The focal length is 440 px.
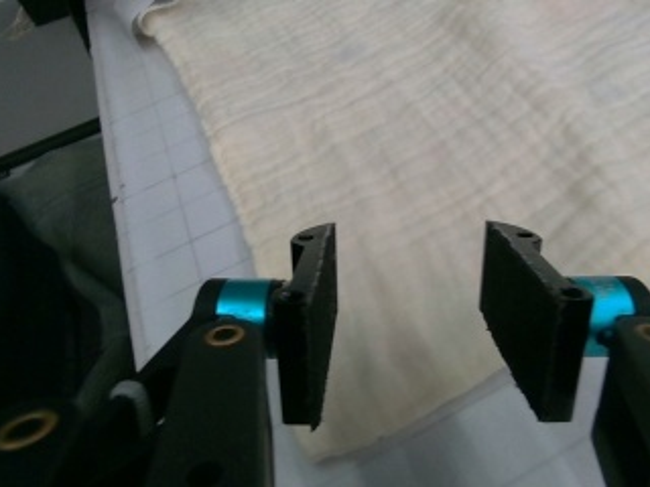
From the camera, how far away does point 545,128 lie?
0.161m

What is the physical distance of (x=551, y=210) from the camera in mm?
140

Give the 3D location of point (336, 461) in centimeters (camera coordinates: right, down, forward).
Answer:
(0.3, 5.6, 11.4)

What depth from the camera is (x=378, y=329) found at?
0.131m

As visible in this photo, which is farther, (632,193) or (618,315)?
(632,193)

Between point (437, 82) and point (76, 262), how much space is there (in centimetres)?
24.5

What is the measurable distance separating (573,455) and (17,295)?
0.275m

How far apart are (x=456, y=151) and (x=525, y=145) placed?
0.083 feet

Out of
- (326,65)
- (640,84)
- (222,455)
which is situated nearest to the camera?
(222,455)

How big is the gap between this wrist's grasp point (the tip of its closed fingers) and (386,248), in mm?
37

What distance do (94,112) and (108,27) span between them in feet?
4.083

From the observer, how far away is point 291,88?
0.695 ft

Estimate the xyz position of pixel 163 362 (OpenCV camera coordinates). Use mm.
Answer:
(-24, 18, 70)

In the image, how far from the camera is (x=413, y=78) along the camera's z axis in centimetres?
19.5

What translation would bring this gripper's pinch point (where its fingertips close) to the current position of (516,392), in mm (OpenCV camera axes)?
(31, 33, 1)

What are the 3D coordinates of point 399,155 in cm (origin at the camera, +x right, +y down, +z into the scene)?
(2.9, -3.4, 17.0)

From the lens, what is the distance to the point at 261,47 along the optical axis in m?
0.238

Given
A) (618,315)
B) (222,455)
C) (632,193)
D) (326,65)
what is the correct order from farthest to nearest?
(326,65) > (632,193) > (618,315) > (222,455)

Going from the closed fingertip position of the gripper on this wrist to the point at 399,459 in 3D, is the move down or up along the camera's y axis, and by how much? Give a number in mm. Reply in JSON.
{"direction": "down", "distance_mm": 48}

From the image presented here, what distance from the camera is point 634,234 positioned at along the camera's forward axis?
128mm

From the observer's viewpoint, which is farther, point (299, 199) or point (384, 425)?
point (299, 199)

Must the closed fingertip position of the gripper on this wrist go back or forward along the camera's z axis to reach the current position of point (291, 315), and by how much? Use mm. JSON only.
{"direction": "back", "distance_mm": 41}

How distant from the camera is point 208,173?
0.190 m

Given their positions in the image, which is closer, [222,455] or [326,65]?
[222,455]

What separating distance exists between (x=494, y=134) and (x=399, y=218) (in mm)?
53

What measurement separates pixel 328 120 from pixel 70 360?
7.60 inches

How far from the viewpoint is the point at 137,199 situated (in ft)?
0.627
